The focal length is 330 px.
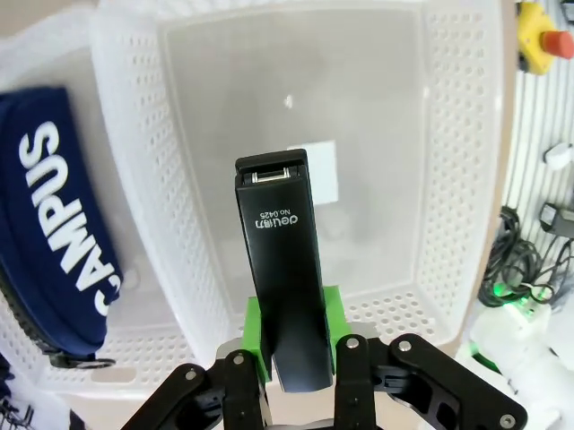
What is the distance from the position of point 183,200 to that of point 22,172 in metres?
0.110

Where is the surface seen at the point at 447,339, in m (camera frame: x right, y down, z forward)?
(0.142, 0.106, 0.254)

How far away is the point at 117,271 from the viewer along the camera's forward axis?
0.237 meters

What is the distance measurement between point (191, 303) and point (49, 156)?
0.136 meters

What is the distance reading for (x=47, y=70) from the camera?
170 mm

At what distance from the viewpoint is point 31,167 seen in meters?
0.151

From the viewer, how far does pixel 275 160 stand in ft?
0.414

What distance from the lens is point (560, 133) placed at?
1.318 ft

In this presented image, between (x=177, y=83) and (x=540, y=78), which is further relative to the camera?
(x=540, y=78)

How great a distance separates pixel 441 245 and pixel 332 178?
0.110 metres

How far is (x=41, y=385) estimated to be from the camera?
0.231 metres

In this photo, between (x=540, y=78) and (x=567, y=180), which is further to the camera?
(x=567, y=180)

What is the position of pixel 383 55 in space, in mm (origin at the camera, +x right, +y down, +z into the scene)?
(68, -117, 206)

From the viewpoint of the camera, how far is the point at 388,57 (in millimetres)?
206

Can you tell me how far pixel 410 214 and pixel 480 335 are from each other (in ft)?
1.586

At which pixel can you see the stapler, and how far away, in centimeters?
(286, 268), 12.4 centimeters

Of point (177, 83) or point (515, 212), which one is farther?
point (515, 212)

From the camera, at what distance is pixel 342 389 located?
83 mm
